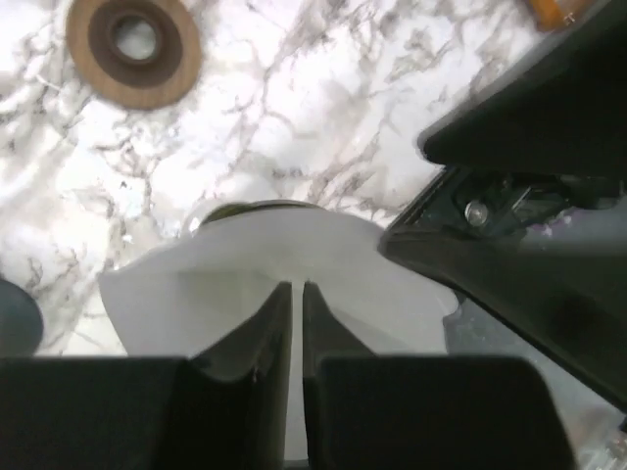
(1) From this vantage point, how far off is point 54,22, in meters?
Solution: I'd say 0.299 m.
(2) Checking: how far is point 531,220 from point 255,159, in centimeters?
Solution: The distance is about 34.7 cm.
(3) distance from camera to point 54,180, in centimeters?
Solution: 31.5 cm or so.
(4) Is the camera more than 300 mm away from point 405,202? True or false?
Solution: true
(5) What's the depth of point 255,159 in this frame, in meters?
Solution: Maybe 0.365 m.
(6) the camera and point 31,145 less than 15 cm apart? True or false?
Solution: false
